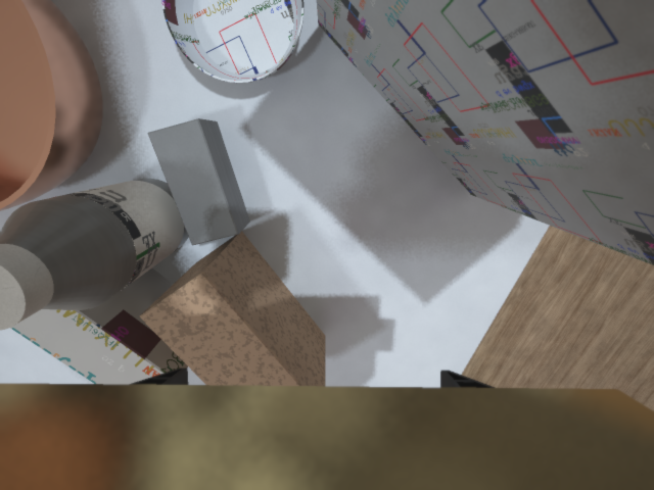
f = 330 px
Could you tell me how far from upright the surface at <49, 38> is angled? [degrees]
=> 2
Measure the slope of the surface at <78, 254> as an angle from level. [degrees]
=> 59
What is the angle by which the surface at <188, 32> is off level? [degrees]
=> 67
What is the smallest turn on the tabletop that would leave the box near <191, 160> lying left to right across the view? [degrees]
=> 76
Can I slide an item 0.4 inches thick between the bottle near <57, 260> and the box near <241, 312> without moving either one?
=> yes
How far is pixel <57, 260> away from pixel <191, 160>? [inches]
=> 3.3
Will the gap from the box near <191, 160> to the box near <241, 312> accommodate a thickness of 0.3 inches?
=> no
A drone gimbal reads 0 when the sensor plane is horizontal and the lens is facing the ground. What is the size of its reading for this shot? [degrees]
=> 18
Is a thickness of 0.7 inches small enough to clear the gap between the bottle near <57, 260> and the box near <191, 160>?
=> no
